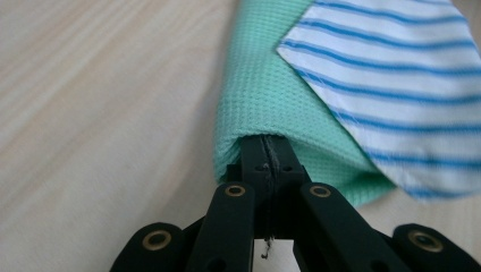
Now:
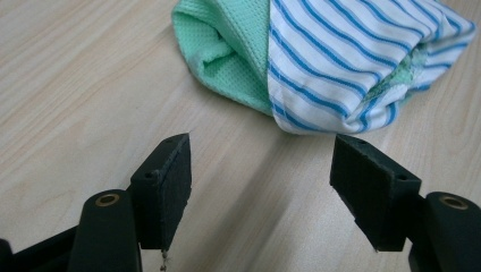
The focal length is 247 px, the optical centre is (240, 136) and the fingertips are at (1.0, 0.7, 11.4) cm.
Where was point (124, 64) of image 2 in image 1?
[108, 109]
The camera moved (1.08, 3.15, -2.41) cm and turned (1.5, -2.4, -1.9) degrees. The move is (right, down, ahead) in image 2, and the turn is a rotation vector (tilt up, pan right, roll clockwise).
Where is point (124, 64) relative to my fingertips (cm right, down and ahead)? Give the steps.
Same point in image 1: (108, 109)
Lens distortion: small
With the camera's turn undone = (108, 109) rotated by (-1.5, 2.4, 1.9) degrees = (122, 112)
Disparity in y = 112 - 64 = 48 px
Pixels from centre = 112 - 136 = -24 px
Depth = (focal length * move down - pixels from centre * move ahead) / disparity = (247 * 3.15 - (-24) * (-2.41)) / 48 = (778.05 - 57.84) / 48 = 720.21 / 48 = 15.0 cm
Right of the camera = (x - centre x) * depth / focal length = (124 - 240) * 15.0 / 247 = -7.0 cm
Down from the camera = (y - centre y) * depth / focal length = (64 - 136) * 15.0 / 247 = -4.4 cm
Offset = (right, down, depth) - fingertips = (-7.0, -4.4, 15.0) - (1.0, 0.7, 11.4) = (-8.0, -5.1, 3.6) cm
Would closing now pinch that exact spot? no
